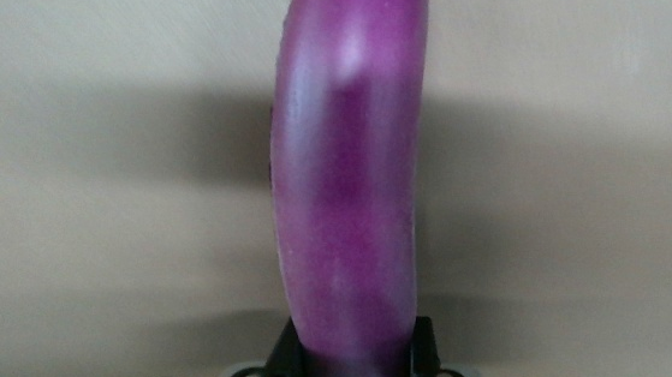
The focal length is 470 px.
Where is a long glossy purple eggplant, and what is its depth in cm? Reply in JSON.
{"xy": [351, 59], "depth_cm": 10.3}
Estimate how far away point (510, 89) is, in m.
0.163
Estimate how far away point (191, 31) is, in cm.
13.7
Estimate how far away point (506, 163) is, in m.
0.169
